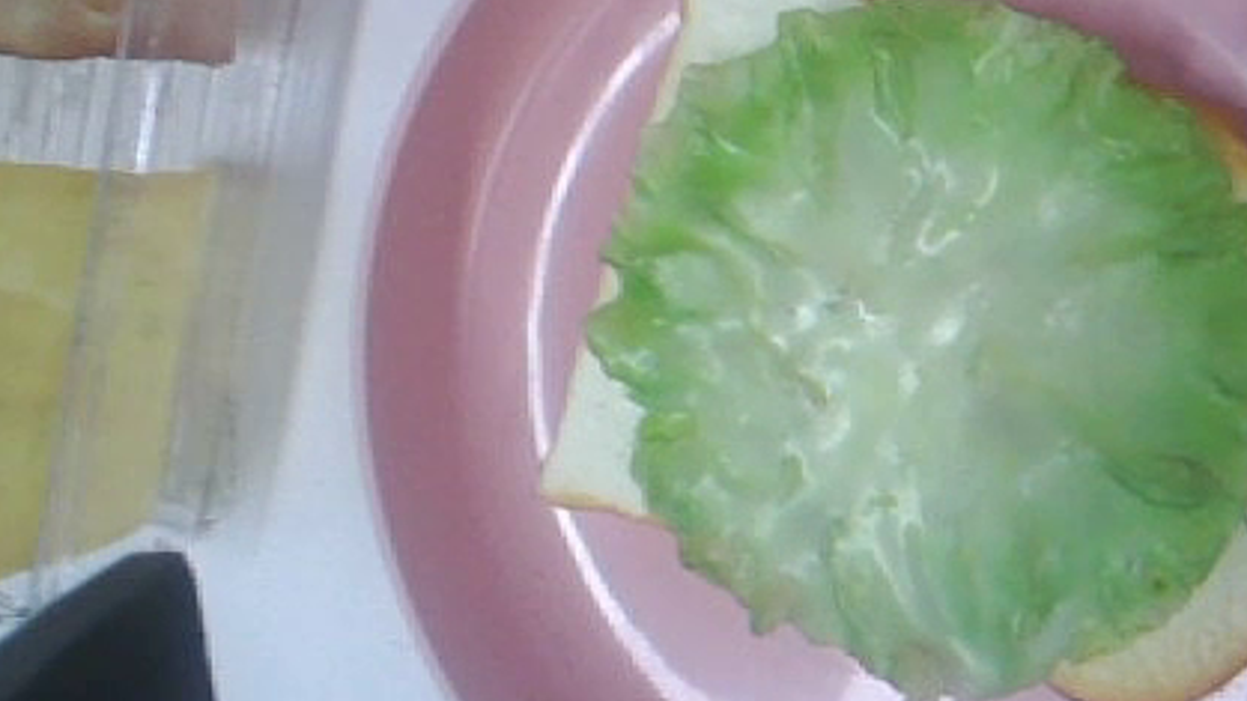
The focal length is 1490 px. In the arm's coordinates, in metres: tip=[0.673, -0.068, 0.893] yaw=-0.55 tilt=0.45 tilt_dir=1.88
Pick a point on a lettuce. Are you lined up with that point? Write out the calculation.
Lettuce: at (944, 335)
Going straight down, the gripper lands at: (999, 389)
Offset right in the image ≈ -0.010 m
Offset up in the image ≈ 0.008 m
Image right, in the arm's axes = (cos(yaw), sin(yaw)) = (cos(-0.55), sin(-0.55)) = (0.853, -0.523)
Image up, in the arm's axes = (-sin(yaw), cos(yaw)) = (0.523, 0.853)
Move = offset right × image right + offset up × image up = -0.010 × (0.853, -0.523) + 0.008 × (0.523, 0.853) = (-0.004, 0.012) m
Goal = tip + move = (0.673, -0.068) + (-0.004, 0.012) = (0.669, -0.056) m
Distance to move = √((-0.004)² + 0.012²) = 0.013 m
Lined up (within 0.02 m)? 0.013 < 0.02, so yes
